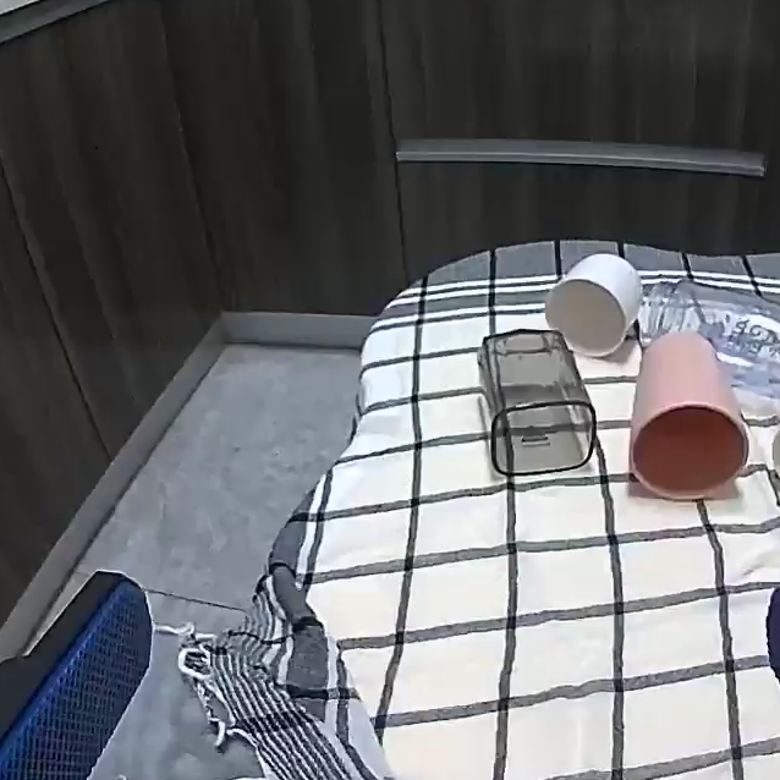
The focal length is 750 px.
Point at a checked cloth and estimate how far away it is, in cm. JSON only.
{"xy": [551, 647], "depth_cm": 37.9}
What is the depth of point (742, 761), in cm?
31.1
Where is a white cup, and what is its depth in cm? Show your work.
Location: (592, 305)
Edge pixels: (567, 272), (628, 333)
Size in pixels = √((628 − 567)² + (333 − 272)²) = 86 px
True size ≈ 6.7 cm
Depth = focal length × true size / size in pixels = 750 × 6.7 / 86 = 58.4 cm
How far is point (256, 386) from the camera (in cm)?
141.3
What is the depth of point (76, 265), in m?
0.992
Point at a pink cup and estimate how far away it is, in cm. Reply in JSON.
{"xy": [687, 432], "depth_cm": 45.5}
